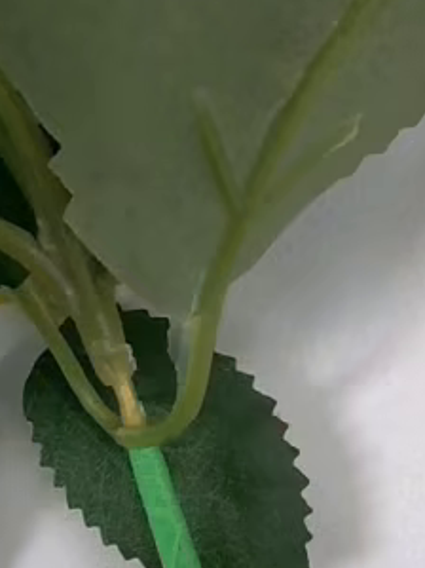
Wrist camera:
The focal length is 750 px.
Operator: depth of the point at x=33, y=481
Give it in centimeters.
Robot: Close to 10.9 centimeters.
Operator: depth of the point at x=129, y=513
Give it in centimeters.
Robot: Close to 9.1 centimeters.
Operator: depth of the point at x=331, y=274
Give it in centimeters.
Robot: Close to 9.8 centimeters.
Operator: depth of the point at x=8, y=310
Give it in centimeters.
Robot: Close to 10.7 centimeters.
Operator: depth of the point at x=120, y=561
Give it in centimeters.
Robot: Close to 10.6 centimeters.
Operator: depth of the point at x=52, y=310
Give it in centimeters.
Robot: Close to 9.7 centimeters.
